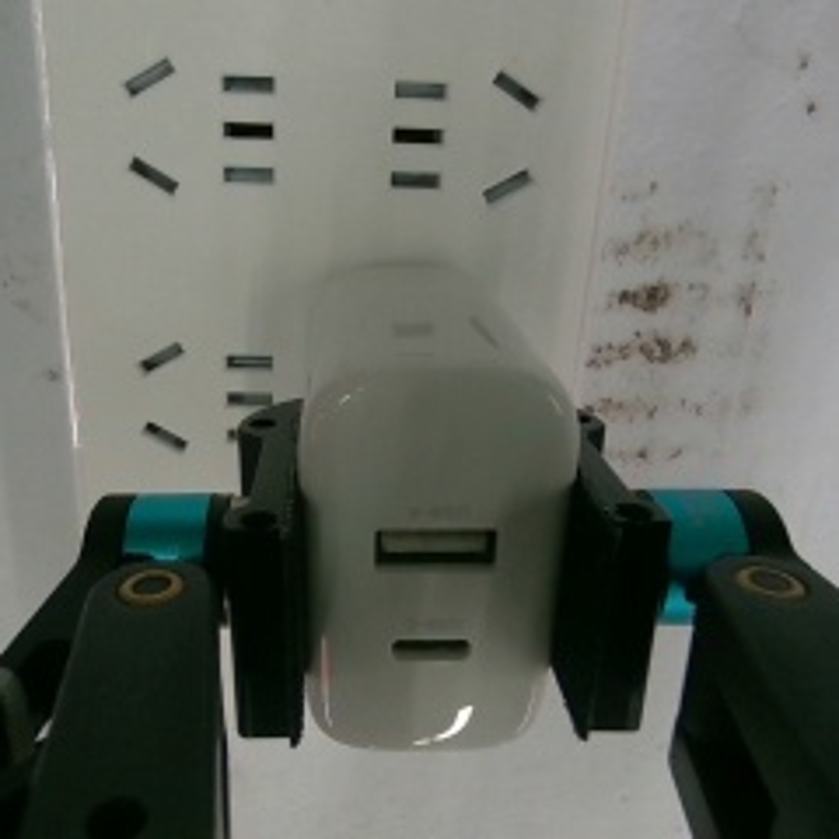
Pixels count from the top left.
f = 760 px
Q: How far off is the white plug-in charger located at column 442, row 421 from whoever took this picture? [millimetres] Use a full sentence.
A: The estimated depth of the white plug-in charger located at column 442, row 421 from the camera is 78 mm.
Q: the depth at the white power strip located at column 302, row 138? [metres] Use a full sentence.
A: The camera is separated from the white power strip located at column 302, row 138 by 0.112 m.
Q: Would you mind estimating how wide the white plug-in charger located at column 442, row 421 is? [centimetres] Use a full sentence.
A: For the white plug-in charger located at column 442, row 421, the width is 2.8 cm.
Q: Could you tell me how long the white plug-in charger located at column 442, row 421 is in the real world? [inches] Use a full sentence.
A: Lengthwise, the white plug-in charger located at column 442, row 421 comes in at around 2.6 in.
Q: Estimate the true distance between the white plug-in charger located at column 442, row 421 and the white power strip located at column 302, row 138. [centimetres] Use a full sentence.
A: distance from the white plug-in charger located at column 442, row 421 to the white power strip located at column 302, row 138 is roughly 5.6 cm
